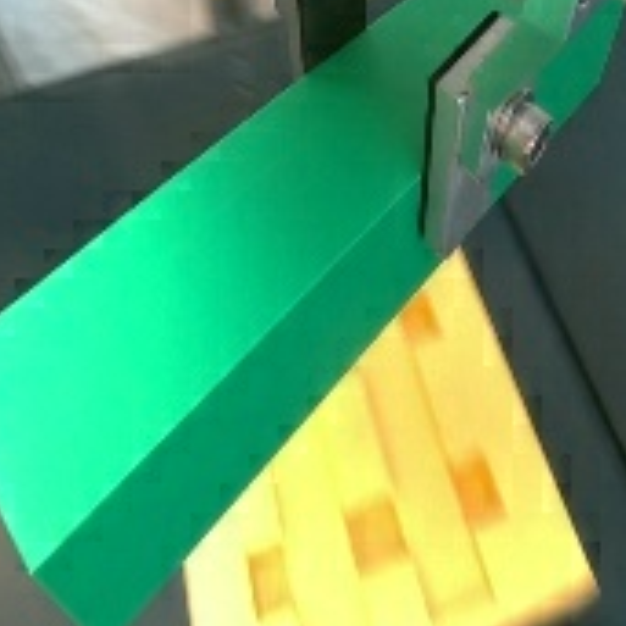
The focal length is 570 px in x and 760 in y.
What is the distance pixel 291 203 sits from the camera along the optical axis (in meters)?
0.131

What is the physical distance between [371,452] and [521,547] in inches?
4.01

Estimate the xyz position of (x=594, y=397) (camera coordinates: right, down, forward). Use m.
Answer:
(0.220, 0.050, 0.432)

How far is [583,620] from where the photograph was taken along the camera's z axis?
370mm

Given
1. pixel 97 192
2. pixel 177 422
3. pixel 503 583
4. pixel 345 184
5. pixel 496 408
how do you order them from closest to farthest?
pixel 177 422, pixel 345 184, pixel 503 583, pixel 496 408, pixel 97 192

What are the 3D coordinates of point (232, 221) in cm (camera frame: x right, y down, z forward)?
(-1.8, -1.5, 12.9)

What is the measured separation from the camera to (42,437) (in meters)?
0.106

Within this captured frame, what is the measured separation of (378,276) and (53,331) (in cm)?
7.1

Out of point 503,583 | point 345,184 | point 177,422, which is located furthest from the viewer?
point 503,583

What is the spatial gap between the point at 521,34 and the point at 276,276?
66 millimetres

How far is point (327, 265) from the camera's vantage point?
121mm

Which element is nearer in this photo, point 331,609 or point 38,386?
point 38,386

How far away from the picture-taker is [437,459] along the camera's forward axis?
375 mm

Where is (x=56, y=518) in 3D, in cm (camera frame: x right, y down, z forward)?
(-4.2, 2.5, 9.9)

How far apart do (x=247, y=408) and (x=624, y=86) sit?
1.414ft

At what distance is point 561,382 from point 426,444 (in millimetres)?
137

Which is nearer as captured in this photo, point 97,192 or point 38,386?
point 38,386

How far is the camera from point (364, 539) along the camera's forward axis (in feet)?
1.169

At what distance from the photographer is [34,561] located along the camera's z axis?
9.6cm

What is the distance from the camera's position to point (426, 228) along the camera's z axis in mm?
142

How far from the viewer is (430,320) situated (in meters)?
0.412

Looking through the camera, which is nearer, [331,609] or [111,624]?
[111,624]

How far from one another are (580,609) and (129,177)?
40.4cm
